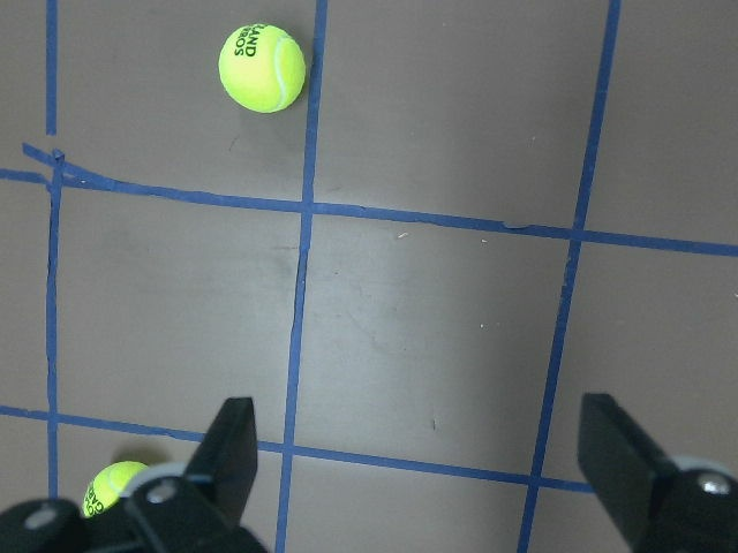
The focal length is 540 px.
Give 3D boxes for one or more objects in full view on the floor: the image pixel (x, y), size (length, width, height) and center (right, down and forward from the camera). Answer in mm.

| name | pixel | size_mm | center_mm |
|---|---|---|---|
| yellow tennis ball | [262, 67] | [63, 62, 64] | [-81, -164, 436] |

